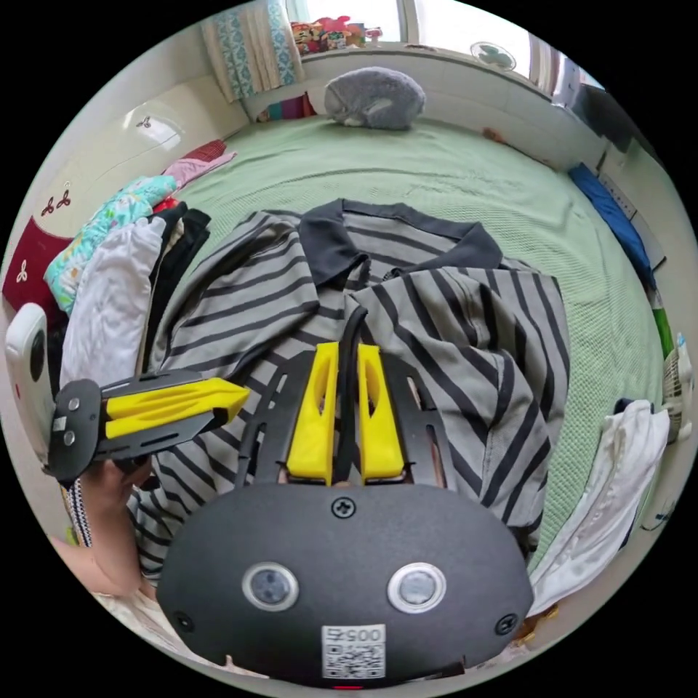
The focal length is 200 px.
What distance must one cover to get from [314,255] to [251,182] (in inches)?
14.84

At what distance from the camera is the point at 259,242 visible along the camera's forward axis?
238 mm

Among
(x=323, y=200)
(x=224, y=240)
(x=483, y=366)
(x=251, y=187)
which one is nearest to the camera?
(x=483, y=366)

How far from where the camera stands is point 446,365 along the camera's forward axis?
16.9 centimetres

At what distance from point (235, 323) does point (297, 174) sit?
0.38 meters

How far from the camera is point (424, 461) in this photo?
0.06 meters

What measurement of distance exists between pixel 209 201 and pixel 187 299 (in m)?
0.39

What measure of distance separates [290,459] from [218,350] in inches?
7.95

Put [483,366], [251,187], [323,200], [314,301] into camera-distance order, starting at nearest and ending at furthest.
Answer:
[483,366] → [314,301] → [323,200] → [251,187]

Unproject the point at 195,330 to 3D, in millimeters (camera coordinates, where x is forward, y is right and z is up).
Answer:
(217, -204, 29)

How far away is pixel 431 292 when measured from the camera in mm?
183

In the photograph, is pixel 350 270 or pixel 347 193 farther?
pixel 347 193

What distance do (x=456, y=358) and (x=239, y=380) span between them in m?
0.22

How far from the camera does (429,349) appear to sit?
0.17m

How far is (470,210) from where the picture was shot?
25.0 centimetres

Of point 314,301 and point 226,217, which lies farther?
point 226,217

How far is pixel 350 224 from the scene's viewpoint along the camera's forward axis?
0.25 metres

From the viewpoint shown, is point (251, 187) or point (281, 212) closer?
point (281, 212)

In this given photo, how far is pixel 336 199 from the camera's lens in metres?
0.29

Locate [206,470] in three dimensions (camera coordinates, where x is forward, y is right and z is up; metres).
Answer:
(0.165, -0.160, -0.129)

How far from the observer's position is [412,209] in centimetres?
23.2

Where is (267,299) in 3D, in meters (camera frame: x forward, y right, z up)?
(0.227, -0.101, 0.064)

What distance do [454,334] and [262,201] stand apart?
1.332ft
